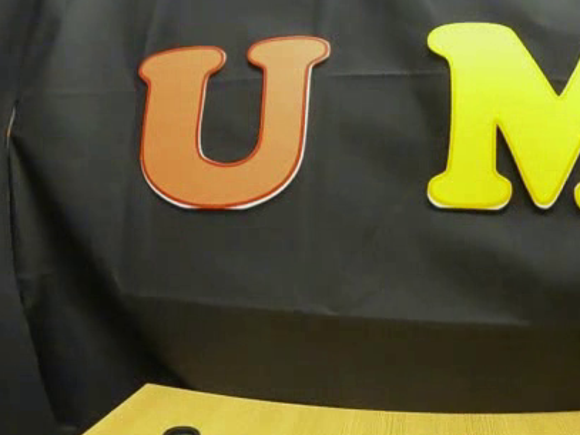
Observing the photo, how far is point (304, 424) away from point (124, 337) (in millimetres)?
327

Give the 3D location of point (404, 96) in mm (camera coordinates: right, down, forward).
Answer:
(139, -179, 552)

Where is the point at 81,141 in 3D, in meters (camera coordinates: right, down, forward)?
(-0.320, -0.138, 0.642)

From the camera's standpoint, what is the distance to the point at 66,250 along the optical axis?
66.3cm

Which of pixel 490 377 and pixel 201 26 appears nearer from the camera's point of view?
pixel 490 377

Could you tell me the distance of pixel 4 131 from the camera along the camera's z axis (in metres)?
0.631

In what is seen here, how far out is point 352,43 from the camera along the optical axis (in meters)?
0.573

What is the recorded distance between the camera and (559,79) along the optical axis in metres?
0.486

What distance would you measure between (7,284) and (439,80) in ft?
2.351

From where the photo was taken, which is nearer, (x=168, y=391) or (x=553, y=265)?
(x=553, y=265)

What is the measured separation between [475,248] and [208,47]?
1.610 feet

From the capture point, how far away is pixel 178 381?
2.150ft

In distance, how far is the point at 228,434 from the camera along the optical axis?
20.30 inches

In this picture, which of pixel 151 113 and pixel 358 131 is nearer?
pixel 358 131

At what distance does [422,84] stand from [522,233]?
0.815 ft

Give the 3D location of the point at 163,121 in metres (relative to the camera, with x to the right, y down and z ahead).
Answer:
(-0.186, -0.160, 0.635)

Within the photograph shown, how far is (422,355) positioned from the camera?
1.813 ft

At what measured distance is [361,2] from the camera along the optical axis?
57.2 cm

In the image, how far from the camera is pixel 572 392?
0.510m

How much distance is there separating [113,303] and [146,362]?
12.3cm

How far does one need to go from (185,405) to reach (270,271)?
9.99 inches
